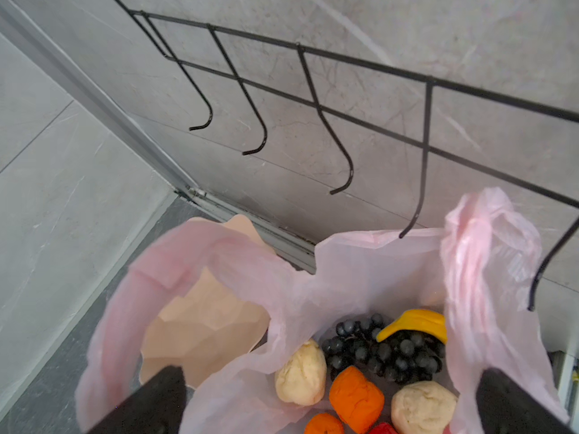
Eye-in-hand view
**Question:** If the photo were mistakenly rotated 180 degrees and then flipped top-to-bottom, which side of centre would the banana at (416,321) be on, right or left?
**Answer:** Left

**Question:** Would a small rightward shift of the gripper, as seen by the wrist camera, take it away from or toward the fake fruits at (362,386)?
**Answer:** Toward

